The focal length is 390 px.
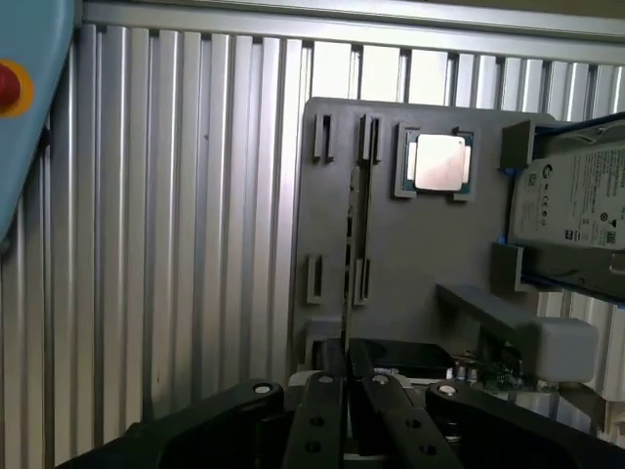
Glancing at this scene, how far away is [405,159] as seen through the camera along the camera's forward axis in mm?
297

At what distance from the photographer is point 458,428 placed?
0.095 m

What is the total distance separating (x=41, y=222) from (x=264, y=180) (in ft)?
0.589

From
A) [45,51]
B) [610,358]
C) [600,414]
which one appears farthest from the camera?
[610,358]

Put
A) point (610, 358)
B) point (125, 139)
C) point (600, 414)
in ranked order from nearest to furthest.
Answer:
point (600, 414)
point (125, 139)
point (610, 358)

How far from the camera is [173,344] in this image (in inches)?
12.49

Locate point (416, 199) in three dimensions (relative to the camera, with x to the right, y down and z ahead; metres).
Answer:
(0.085, -0.032, 0.311)

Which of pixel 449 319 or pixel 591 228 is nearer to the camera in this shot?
pixel 591 228

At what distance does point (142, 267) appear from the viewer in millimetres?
310

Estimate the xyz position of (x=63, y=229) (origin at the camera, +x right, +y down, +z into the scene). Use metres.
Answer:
(-0.198, -0.008, 0.305)

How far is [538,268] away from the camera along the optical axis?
0.275 m

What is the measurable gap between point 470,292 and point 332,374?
0.692 ft

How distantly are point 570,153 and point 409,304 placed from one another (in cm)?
15.7

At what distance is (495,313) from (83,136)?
0.325 metres

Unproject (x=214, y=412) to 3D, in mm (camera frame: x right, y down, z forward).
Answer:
(-23, 40, 89)

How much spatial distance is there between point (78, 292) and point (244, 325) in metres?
0.136

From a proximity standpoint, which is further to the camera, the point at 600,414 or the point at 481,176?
the point at 481,176

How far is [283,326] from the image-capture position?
32.3cm

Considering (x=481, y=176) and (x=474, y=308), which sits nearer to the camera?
(x=474, y=308)

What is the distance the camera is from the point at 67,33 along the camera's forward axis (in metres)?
0.257

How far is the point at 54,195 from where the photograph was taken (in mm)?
303

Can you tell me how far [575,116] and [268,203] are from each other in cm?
27.0

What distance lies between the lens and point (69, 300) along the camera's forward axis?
12.14 inches
